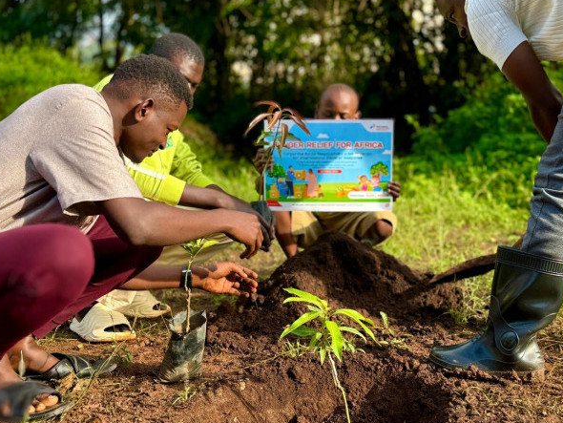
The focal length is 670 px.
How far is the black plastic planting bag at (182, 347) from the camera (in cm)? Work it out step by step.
Edges: (184, 311), (174, 382)
Real size ≈ 26.6 cm
Apparent size = √((184 - 174)² + (382 - 311)²) = 72 px
Depth = focal length · real size / apparent size = 670 · 26.6 / 72 = 247.5 cm
